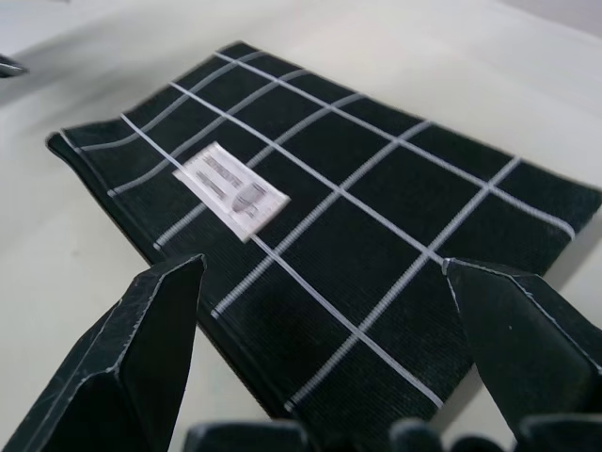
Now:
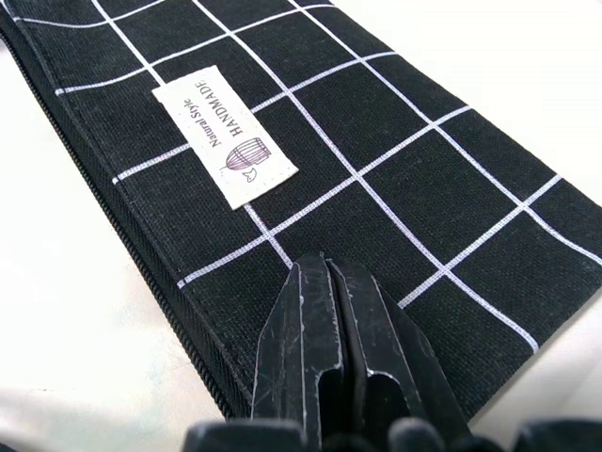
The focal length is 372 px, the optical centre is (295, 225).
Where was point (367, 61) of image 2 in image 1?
[335, 106]
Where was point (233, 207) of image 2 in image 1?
[243, 241]
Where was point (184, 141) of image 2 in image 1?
[200, 202]
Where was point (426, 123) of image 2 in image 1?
[391, 139]
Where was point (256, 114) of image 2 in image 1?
[250, 166]
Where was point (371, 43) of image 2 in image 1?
[337, 92]
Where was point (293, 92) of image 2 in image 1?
[278, 143]
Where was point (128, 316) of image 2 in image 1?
hidden
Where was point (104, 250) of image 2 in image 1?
hidden
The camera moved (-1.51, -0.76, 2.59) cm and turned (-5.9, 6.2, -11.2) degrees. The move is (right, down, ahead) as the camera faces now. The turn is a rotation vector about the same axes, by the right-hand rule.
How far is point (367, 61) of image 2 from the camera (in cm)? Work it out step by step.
Match in image 1: (335, 106)
Lens distortion: small
Without the rotation = (335, 106) rotated by (5.9, -6.2, 11.2) degrees = (322, 70)
Disparity in x = 322 − 367 = -45 px
Pixels from centre = 322 − 295 = 27 px
Depth = (focal length × move right − pixels from centre × move ahead) / disparity = (372 × (-1.51) − 27 × 2.59) / (-45) = (-561.72 − 69.93) / (-45) = -631.65 / (-45) = 14.0 cm
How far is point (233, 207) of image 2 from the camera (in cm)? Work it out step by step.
Match in image 1: (243, 241)
Lens distortion: small
Without the rotation = (243, 241) rotated by (5.9, -6.2, 11.2) degrees = (203, 188)
Disparity in x = 203 − 233 = -30 px
Pixels from centre = 203 − 295 = -92 px
Depth = (focal length × move right − pixels from centre × move ahead) / disparity = (372 × (-1.51) − (-92) × 2.59) / (-30) = (-561.72 − (-238.28)) / (-30) = -323.44 / (-30) = 10.8 cm
